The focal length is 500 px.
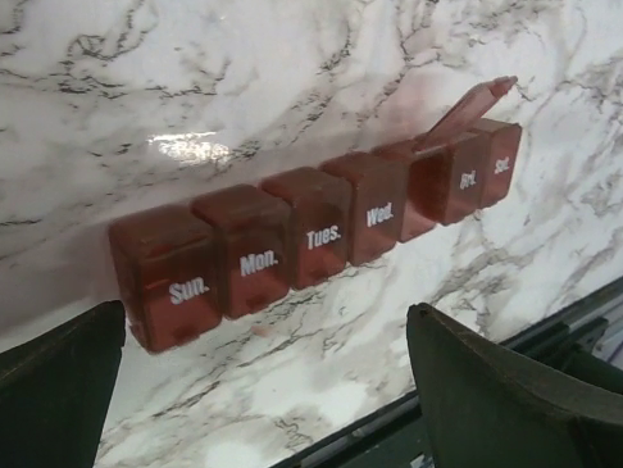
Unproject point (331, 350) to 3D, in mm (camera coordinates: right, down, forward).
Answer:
(10, 59, 254)

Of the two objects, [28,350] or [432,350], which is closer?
[28,350]

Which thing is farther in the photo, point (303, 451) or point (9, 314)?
point (303, 451)

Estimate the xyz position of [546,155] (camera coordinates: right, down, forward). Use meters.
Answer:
(0.150, -0.050, 0.329)

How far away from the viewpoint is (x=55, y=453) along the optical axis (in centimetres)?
10.2

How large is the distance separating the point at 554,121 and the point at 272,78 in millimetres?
220

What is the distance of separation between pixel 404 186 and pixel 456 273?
0.128 metres

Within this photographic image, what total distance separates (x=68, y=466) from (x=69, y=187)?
74 mm

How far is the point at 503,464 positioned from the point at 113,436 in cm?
15.0

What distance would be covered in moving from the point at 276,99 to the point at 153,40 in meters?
0.048

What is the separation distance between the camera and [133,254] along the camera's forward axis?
136 millimetres

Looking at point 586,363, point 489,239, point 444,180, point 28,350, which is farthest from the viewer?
point 586,363

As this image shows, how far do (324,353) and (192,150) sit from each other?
0.134 metres

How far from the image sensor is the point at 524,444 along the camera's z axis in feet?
0.252

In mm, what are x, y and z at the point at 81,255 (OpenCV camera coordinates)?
(-70, 7, 149)

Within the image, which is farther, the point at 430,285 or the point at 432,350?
the point at 430,285

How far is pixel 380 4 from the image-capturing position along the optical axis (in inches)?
7.47

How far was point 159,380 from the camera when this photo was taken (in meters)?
0.187

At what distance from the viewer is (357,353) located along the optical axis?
271mm

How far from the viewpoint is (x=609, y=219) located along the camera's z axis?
461 millimetres

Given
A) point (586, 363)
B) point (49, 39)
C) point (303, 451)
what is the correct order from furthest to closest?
point (586, 363) > point (303, 451) > point (49, 39)

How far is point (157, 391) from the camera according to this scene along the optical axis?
0.618ft

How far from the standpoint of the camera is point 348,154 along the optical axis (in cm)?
20.8
